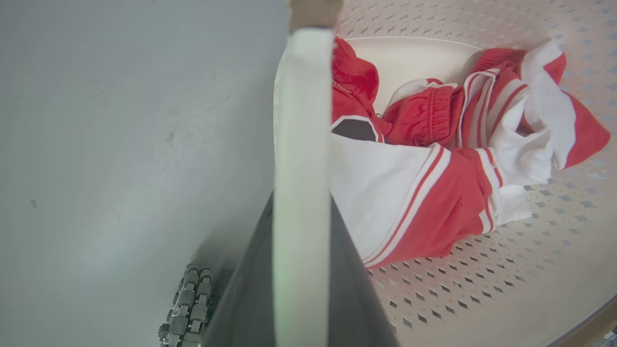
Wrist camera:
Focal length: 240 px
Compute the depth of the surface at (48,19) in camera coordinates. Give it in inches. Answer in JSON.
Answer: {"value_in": 10.0}
